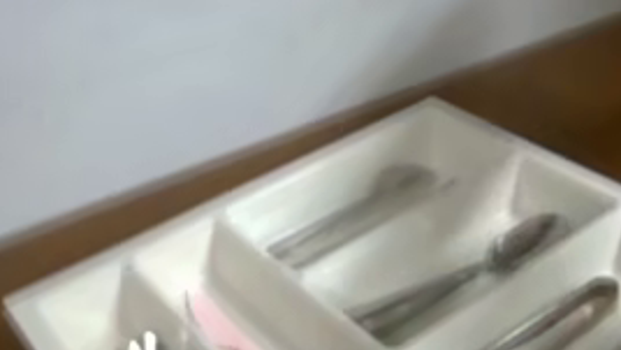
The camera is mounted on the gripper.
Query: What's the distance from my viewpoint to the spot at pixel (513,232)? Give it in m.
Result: Roughly 0.618 m.
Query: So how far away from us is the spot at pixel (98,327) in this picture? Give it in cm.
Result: That's 55.1 cm.
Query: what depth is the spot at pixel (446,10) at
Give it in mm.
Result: Its depth is about 846 mm.
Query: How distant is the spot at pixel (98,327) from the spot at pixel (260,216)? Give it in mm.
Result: Looks like 158 mm.
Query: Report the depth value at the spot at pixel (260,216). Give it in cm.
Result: Depth: 61.9 cm.
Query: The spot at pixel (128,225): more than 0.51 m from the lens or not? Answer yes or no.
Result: yes
